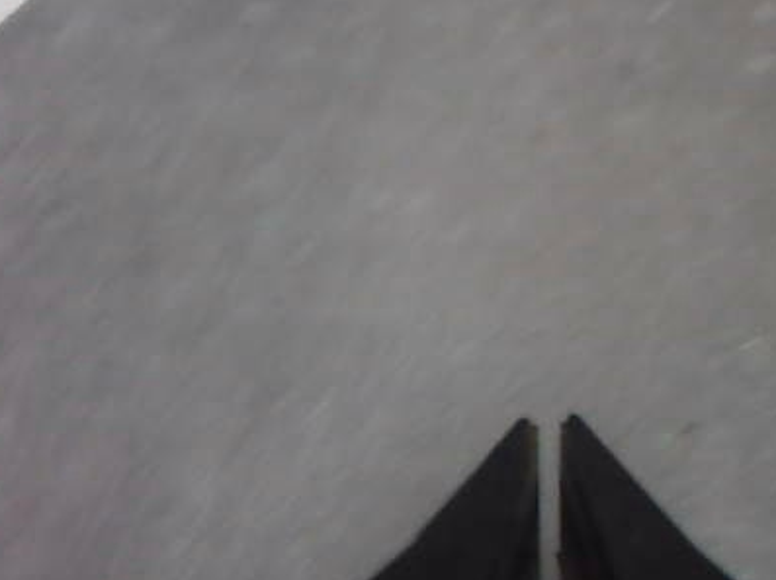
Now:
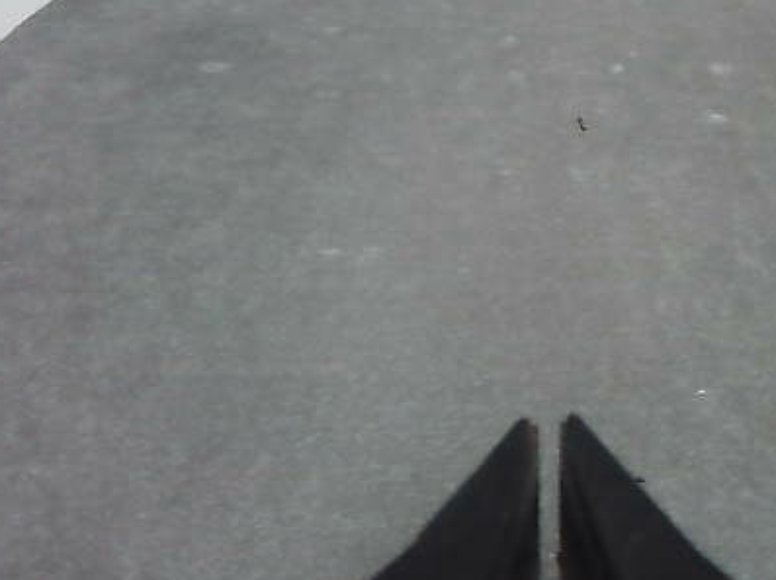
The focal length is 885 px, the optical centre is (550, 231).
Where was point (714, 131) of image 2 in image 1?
[761, 78]
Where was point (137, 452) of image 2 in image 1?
[201, 396]
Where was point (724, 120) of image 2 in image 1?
[770, 65]
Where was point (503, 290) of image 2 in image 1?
[551, 239]
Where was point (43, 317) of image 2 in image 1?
[103, 262]
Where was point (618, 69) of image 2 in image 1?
[662, 12]
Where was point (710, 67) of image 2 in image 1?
[756, 10]
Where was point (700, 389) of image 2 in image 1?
[750, 340]
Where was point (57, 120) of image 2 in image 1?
[104, 64]
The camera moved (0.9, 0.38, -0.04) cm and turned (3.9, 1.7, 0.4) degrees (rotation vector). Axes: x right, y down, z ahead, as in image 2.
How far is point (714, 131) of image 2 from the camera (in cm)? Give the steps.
Match in image 1: (761, 78)
Lens distortion: small
Without the rotation = (761, 78) rotated by (-3.9, -1.7, -0.4) degrees = (731, 139)
Disparity in x = 731 − 714 = 17 px
Pixels from centre = 731 − 550 = 181 px
Depth = (focal length × move right − pixels from centre × move ahead) ÷ disparity = (885 × 0.9 − 181 × (-0.04)) ÷ 17 = (796.5 − (-7.24)) ÷ 17 = 803.74 ÷ 17 = 47.3 cm
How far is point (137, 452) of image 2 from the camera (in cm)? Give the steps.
Match in image 1: (201, 396)
Lens distortion: small
Without the rotation = (201, 396) rotated by (-3.9, -1.7, -0.4) degrees = (166, 464)
Disparity in x = 166 − 137 = 29 px
Pixels from centre = 166 − 550 = -384 px
Depth = (focal length × move right − pixels from centre × move ahead) ÷ disparity = (885 × 0.9 − (-384) × (-0.04)) ÷ 29 = (796.5 − 15.36) ÷ 29 = 781.14 ÷ 29 = 26.9 cm
